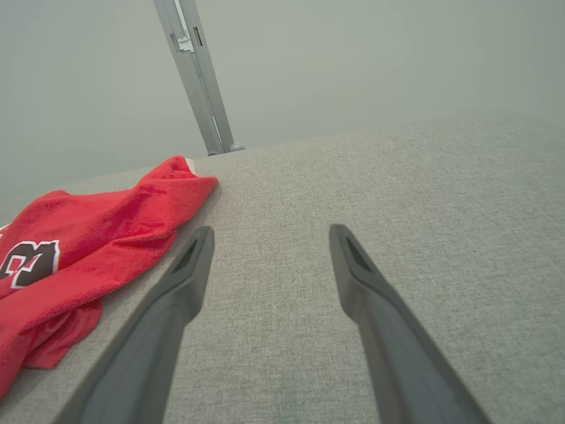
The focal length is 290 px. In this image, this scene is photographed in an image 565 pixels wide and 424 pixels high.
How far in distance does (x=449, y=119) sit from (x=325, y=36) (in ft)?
1.025

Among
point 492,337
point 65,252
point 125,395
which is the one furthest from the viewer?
point 65,252

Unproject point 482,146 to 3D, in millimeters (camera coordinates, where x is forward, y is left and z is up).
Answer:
(317, -211, 69)

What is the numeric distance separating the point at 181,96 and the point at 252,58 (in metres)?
0.172

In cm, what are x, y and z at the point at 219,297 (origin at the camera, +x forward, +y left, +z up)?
(20.2, 4.4, -6.1)

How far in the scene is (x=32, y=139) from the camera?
0.632 m

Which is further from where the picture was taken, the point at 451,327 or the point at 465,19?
the point at 465,19

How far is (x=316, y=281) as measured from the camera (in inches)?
8.04

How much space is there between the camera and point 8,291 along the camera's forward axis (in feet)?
0.639

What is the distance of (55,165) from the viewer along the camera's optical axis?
0.676 metres

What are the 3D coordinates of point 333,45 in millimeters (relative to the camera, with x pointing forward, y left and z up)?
(571, -99, 326)

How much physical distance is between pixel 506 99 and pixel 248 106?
1.872 feet

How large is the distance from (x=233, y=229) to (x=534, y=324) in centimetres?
20.9

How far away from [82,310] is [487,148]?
398mm

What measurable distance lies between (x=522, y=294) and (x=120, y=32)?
697 mm

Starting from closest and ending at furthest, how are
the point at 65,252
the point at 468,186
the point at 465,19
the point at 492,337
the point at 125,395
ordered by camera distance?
1. the point at 125,395
2. the point at 492,337
3. the point at 65,252
4. the point at 468,186
5. the point at 465,19

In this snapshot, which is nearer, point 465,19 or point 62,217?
point 62,217

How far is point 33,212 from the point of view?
0.250 meters

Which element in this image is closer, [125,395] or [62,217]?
[125,395]

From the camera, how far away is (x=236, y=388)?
0.518 ft

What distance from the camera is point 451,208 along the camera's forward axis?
24.5 cm

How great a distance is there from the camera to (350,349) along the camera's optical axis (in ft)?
0.550

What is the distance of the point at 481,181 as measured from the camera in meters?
0.268
